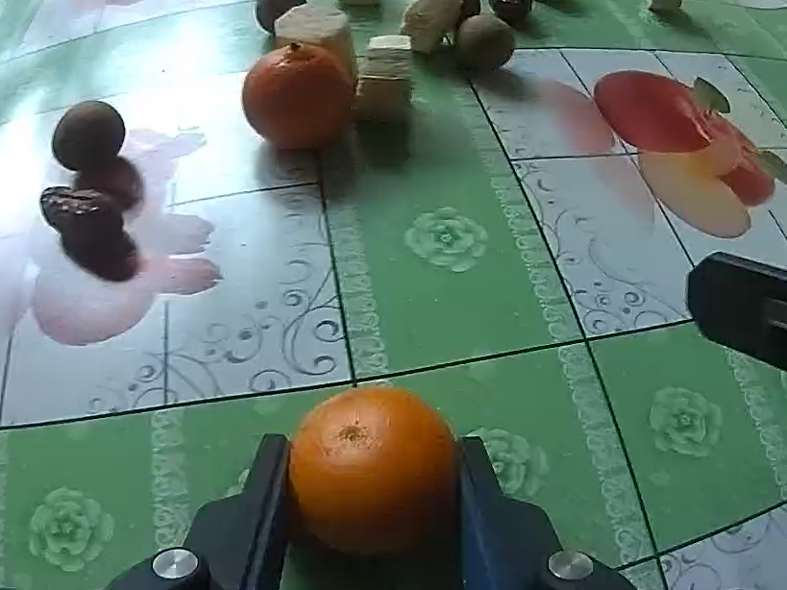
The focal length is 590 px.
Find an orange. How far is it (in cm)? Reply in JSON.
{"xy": [373, 469], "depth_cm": 10.4}
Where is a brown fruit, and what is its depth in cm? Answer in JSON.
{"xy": [89, 134], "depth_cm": 17.1}
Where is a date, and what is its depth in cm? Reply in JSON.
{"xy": [84, 211], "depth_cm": 15.8}
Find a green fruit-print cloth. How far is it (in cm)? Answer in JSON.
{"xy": [425, 303], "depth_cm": 15.6}
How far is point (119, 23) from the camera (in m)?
0.242
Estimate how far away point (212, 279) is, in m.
0.160
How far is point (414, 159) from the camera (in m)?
0.186
